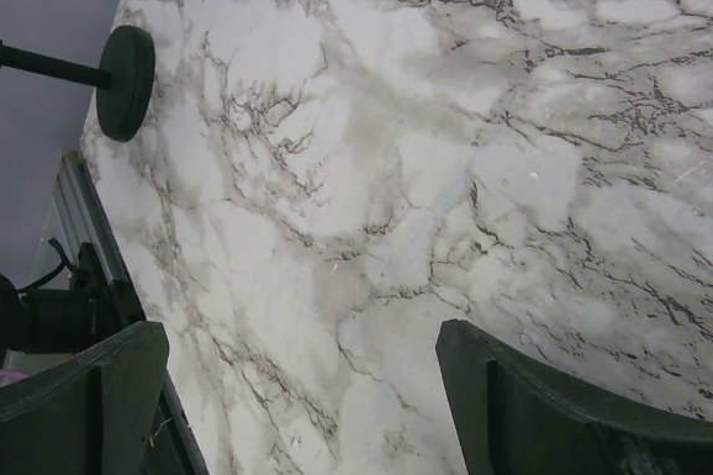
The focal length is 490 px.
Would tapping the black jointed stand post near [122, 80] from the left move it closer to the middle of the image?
Yes.
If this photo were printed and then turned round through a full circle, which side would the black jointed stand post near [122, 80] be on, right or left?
Left.
